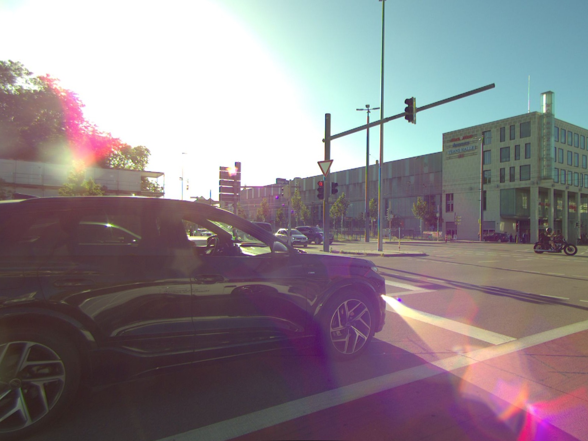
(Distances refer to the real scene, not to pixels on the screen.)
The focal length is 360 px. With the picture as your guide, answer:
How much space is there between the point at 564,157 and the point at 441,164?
21.0 m

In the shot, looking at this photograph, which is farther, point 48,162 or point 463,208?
point 463,208

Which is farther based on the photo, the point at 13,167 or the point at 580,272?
the point at 13,167

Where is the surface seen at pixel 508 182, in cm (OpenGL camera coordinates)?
(3739, 643, -6170)

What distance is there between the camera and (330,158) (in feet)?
52.8

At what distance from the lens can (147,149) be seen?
6767 cm

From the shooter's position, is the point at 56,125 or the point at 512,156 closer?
the point at 56,125

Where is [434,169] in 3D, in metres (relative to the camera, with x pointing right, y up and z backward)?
(29.29, 10.18, -74.45)

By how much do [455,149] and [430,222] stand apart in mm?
14777

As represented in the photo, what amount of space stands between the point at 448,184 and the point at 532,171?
50.3 feet

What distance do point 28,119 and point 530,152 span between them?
7334 cm

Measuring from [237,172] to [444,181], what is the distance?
52653mm

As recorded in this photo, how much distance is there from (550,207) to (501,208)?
7.92 m

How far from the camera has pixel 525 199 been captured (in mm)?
63332

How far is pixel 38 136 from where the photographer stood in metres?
48.1

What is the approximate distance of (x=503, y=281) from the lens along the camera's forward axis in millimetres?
9110

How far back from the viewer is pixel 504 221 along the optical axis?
64.6m

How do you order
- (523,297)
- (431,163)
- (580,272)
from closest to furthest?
(523,297) < (580,272) < (431,163)

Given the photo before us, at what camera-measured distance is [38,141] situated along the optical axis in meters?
51.4

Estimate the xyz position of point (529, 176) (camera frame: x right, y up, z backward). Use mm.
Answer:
(39314, 7099, -58971)

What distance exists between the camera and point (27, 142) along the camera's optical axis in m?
47.3

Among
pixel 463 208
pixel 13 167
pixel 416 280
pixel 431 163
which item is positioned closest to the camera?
pixel 416 280

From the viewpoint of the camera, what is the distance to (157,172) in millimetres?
50671
